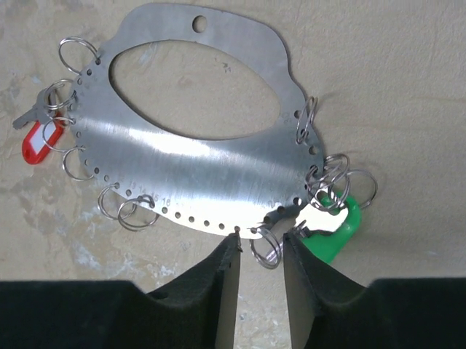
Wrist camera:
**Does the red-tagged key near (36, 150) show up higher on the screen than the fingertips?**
Yes.

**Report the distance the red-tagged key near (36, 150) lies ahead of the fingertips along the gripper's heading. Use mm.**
About 86 mm, forward only.

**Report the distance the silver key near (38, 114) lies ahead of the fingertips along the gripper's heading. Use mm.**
About 102 mm, forward only.

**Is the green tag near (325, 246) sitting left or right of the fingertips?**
Looks like right.

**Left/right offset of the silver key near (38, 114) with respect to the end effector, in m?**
Probably 0.159 m left.

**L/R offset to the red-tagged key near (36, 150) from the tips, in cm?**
It comes to 16.2 cm left.

